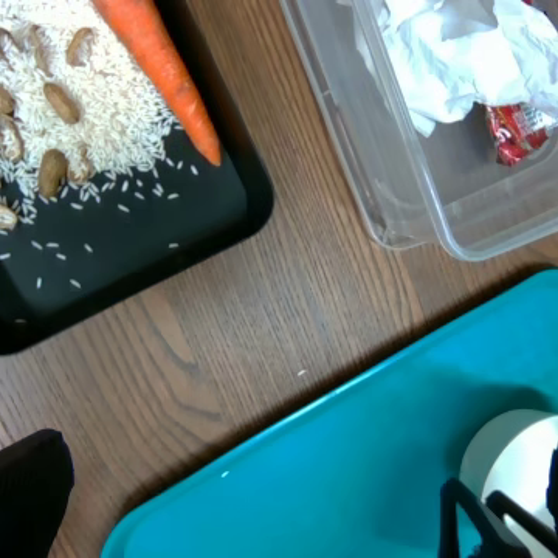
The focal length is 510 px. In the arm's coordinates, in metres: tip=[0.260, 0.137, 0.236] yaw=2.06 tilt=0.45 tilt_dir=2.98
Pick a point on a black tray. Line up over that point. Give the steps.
Black tray: at (2, 312)
Where the gripper would land: (204, 292)
Error right in the image ≈ -0.119 m
Error up in the image ≈ -0.009 m
Image right, in the arm's axes = (cos(yaw), sin(yaw)) = (cos(2.06), sin(2.06)) = (-0.470, 0.883)
Image up, in the arm's axes = (-sin(yaw), cos(yaw)) = (-0.883, -0.470)
Move = error right × image right + error up × image up = -0.119 × (-0.470, 0.883) + (-0.009) × (-0.883, -0.470) = (0.064, -0.101) m
New position = tip + move = (0.260, 0.137) + (0.064, -0.101) = (0.324, 0.036) m
Length of the move = √(0.064² + (-0.101)²) = 0.120 m
Lined up before moving (within 0.02 m)? 0.120 ≥ 0.02, so no
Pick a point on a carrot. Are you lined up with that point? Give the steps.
Carrot: at (157, 62)
Where the gripper would land: (204, 292)
Error right in the image ≈ -0.027 m
Error up in the image ≈ 0.134 m
Image right, in the arm's axes = (cos(yaw), sin(yaw)) = (cos(2.06), sin(2.06)) = (-0.470, 0.883)
Image up, in the arm's axes = (-sin(yaw), cos(yaw)) = (-0.883, -0.470)
Move = error right × image right + error up × image up = -0.027 × (-0.470, 0.883) + 0.134 × (-0.883, -0.470) = (-0.106, -0.087) m
New position = tip + move = (0.260, 0.137) + (-0.106, -0.087) = (0.154, 0.050) m
Length of the move = √((-0.106)² + (-0.087)²) = 0.137 m
Lined up (within 0.02 m)? 0.137 ≥ 0.02, so no
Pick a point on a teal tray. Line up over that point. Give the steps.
Teal tray: at (321, 490)
Where the gripper would land: (204, 292)
Error right in the image ≈ 0.081 m
Error up in the image ≈ -0.147 m
Image right, in the arm's axes = (cos(yaw), sin(yaw)) = (cos(2.06), sin(2.06)) = (-0.470, 0.883)
Image up, in the arm's axes = (-sin(yaw), cos(yaw)) = (-0.883, -0.470)
Move = error right × image right + error up × image up = 0.081 × (-0.470, 0.883) + (-0.147) × (-0.883, -0.470) = (0.092, 0.141) m
New position = tip + move = (0.260, 0.137) + (0.092, 0.141) = (0.352, 0.278) m
Length of the move = √(0.092² + 0.141²) = 0.168 m
Lined up before moving (within 0.02 m)? 0.168 ≥ 0.02, so no
